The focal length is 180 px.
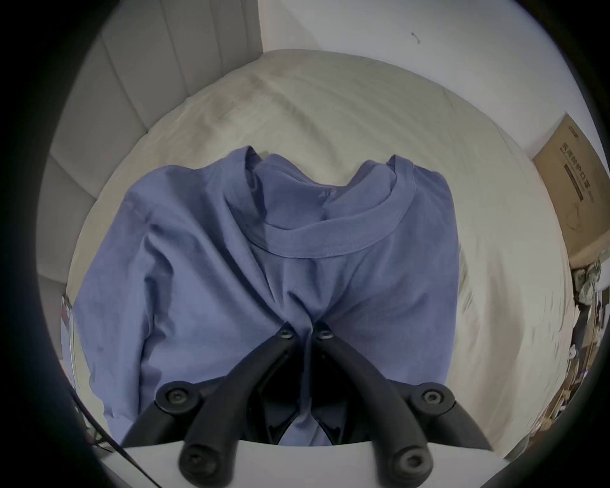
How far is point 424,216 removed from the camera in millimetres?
129

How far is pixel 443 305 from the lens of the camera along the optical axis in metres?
0.111

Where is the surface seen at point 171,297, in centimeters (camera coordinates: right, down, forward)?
(-10.4, 4.1, 11.1)

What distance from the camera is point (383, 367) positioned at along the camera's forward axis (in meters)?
0.097

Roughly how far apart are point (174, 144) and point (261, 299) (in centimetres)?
24.9

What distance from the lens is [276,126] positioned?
0.614 feet

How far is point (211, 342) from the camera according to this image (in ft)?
0.339

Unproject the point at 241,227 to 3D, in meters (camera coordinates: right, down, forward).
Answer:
(-0.046, -0.013, 0.125)

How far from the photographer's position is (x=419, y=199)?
0.133m

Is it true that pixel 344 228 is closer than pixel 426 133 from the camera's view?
Yes

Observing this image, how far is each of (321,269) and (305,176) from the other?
0.082 meters

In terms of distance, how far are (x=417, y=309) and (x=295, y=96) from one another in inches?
12.56

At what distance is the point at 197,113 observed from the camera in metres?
0.216

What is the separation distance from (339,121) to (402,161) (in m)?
0.105

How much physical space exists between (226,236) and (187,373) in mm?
112

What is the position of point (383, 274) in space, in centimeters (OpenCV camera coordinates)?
(5.4, 2.1, 11.7)

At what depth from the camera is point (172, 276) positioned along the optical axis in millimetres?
113

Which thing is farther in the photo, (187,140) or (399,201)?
(187,140)

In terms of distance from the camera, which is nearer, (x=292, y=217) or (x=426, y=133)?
(x=292, y=217)

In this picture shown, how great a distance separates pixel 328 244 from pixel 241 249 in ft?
0.192

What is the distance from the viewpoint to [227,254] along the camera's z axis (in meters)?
0.119
